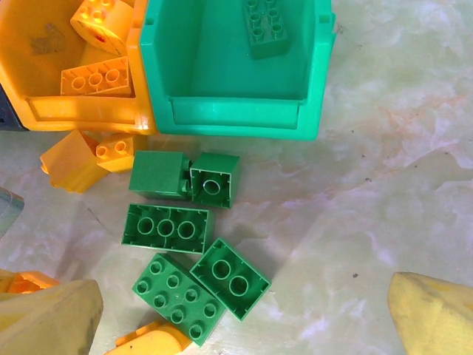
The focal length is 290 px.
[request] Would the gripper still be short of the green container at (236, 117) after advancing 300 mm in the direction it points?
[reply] no
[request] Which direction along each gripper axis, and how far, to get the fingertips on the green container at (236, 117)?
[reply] left: 3 mm, then up: 24 mm, then forward: 139 mm
